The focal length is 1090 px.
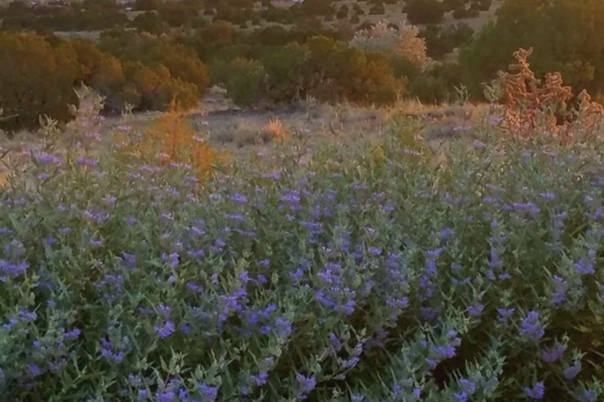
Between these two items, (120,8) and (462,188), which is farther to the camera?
(120,8)

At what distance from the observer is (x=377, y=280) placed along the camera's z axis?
3473 mm

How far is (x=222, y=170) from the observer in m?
4.74

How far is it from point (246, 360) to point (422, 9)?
55.7 meters

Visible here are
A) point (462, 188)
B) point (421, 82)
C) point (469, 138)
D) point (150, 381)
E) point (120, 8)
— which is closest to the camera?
point (150, 381)

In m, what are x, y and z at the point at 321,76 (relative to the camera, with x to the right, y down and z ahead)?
(0.47, -3.04, 26.41)

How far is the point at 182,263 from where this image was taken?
3.42m

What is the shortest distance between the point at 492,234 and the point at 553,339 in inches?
16.7

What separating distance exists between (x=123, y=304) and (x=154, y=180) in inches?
36.2

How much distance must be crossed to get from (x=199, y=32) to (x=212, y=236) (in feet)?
141

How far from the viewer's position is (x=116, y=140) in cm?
440

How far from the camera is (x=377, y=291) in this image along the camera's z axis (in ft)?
11.1

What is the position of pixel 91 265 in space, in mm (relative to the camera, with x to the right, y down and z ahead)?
(-650, 198, 3400)

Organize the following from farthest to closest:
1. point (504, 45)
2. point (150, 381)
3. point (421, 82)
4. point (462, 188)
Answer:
1. point (421, 82)
2. point (504, 45)
3. point (462, 188)
4. point (150, 381)

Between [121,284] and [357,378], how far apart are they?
2.49 feet

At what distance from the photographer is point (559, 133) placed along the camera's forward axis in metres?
5.55

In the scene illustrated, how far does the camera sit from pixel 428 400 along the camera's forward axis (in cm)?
311

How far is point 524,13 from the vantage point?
24099mm

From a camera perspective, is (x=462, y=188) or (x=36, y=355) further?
(x=462, y=188)

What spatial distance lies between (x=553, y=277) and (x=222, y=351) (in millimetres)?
1045

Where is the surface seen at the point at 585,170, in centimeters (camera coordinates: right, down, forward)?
(116, -12, 444)

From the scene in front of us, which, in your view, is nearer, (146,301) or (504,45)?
(146,301)

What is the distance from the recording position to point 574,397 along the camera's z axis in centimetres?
335
